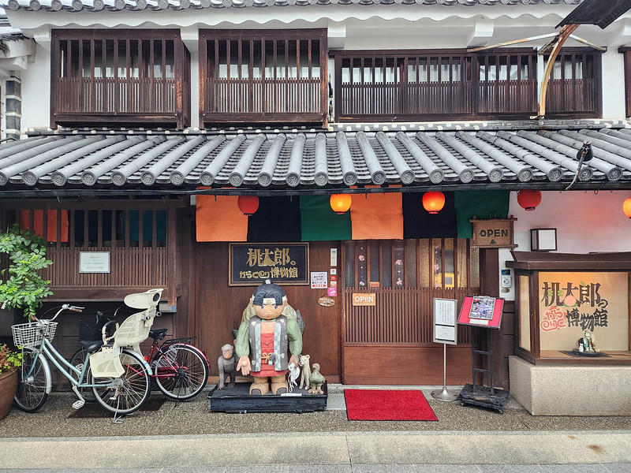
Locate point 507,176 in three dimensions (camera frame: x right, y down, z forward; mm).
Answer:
(2701, -837, 5406)

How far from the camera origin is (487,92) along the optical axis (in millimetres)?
7848

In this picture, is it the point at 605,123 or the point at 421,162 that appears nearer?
the point at 421,162

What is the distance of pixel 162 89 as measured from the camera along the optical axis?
7.61 metres

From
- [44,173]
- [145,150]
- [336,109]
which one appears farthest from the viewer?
[336,109]

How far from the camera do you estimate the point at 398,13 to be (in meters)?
7.20

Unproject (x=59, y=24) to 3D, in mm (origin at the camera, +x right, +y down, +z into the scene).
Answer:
(-4869, -4028, 7312)

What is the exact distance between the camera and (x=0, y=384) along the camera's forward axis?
5.89 meters

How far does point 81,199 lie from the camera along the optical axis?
673 centimetres

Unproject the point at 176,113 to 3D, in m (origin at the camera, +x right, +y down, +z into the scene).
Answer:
(-2.73, -2.41, 7.54)

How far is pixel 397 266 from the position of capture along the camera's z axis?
25.2 feet

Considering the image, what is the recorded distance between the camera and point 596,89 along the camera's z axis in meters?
7.82

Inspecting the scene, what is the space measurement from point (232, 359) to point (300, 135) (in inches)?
174

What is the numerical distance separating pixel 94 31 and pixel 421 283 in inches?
320

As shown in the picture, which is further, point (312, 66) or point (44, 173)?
point (312, 66)

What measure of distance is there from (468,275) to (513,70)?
4.32m

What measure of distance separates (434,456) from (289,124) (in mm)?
6149

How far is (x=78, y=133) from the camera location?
25.0 feet

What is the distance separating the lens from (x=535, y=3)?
7086 mm

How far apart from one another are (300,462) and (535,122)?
7437mm

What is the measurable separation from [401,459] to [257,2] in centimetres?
780

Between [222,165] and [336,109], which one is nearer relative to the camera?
[222,165]

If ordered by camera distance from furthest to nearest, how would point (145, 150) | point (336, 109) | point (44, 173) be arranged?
point (336, 109)
point (145, 150)
point (44, 173)
